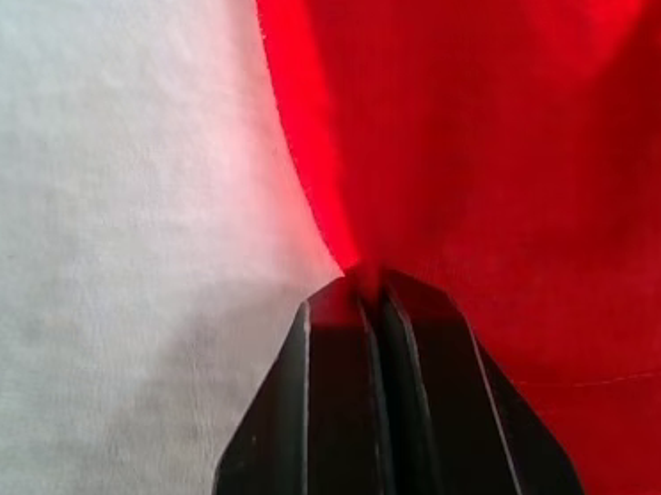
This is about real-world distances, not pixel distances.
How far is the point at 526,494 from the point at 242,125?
2.46 inches

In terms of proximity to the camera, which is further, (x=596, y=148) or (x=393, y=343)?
(x=596, y=148)

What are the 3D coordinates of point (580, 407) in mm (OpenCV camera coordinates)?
(37, 24, 104)

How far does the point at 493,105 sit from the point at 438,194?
0.057ft

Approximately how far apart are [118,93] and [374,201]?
40 millimetres

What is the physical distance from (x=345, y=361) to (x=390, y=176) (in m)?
0.036

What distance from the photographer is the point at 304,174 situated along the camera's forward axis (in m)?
0.099

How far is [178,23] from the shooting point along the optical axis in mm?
98

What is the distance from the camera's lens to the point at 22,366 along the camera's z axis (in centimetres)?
9.1

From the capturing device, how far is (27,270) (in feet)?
0.310

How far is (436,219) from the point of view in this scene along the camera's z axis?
0.101 metres

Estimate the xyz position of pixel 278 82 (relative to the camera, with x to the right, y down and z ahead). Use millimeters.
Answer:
(-8, -24, 99)

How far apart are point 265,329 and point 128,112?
37 millimetres

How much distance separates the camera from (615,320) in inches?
4.11

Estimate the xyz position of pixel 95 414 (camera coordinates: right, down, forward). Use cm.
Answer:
(-3.1, 2.2, 9.3)

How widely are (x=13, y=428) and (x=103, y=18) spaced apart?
5.9cm

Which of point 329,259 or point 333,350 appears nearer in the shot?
point 333,350

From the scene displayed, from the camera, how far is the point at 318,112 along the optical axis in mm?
99

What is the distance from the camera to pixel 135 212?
0.322 ft

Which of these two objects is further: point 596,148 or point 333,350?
point 596,148

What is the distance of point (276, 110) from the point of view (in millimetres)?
102
